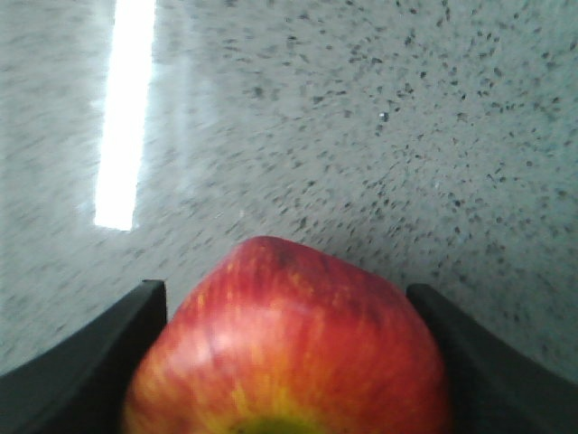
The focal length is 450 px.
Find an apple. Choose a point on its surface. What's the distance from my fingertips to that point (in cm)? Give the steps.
Where the fingertips would meet: at (286, 313), depth ≈ 12.0 cm
Apple: at (292, 341), depth ≈ 7.9 cm
Ahead = object depth - fingertip depth = 7.9 - 12.0 = -4.1 cm
Right of the fingertips ≈ 0.1 cm
Down from the fingertips ≈ -0.6 cm
Total distance = √(ahead² + right² + down²) = √((-4.1)² + 0.1² + (-0.6)²) = 4.1 cm
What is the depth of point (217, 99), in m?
0.174
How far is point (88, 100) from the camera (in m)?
0.182
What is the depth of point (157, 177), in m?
0.181
